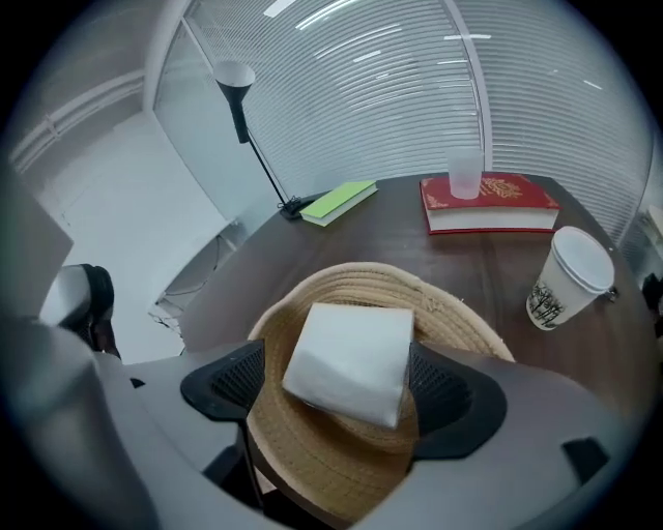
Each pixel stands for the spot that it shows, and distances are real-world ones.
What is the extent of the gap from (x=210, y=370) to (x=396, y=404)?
0.104m

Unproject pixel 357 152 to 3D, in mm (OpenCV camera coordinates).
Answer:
(110, -491, 582)

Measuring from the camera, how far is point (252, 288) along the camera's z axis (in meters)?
0.349

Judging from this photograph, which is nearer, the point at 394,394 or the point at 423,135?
the point at 394,394

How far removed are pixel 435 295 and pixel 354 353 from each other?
7.1 cm

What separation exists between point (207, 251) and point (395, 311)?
6.063ft

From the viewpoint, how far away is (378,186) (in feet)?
1.693

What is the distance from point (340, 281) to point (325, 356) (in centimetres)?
6.9

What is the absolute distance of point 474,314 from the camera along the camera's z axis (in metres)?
0.071

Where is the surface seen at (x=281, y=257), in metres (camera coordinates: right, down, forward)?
(-0.134, -0.025, 0.400)

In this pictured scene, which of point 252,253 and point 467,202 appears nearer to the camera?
point 467,202

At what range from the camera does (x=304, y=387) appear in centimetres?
10.2

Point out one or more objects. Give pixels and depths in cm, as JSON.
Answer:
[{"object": "tissues", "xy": [351, 361], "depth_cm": 10.5}]

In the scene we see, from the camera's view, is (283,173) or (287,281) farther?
(283,173)

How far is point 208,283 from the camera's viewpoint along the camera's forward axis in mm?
501

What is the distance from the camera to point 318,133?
22.66 inches

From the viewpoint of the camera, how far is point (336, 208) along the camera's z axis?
433 millimetres

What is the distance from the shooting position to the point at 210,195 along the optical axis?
1291 millimetres
